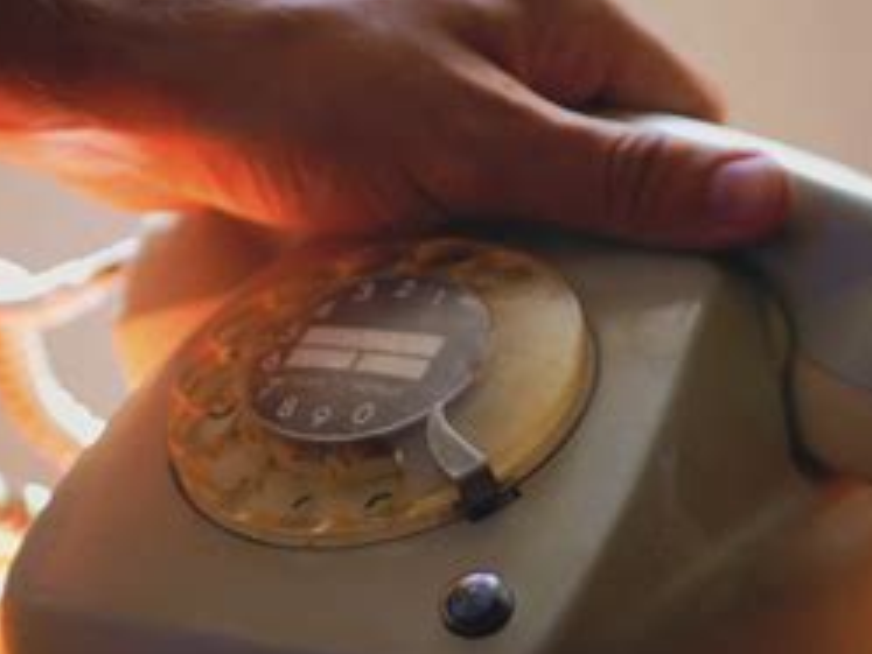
<question>Length of the rotary dial near (376, 393)? Reply in plain English.</question>
<answer>It's about 84 mm long.</answer>
